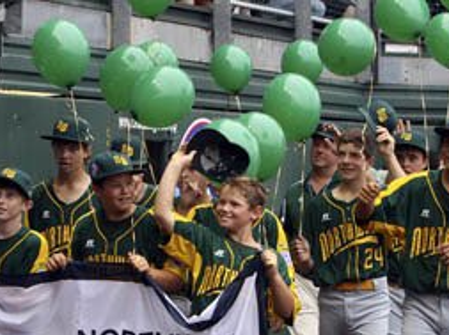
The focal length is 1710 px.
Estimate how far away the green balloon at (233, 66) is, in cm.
1203.1
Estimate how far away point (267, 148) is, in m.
9.891
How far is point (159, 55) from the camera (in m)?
11.258
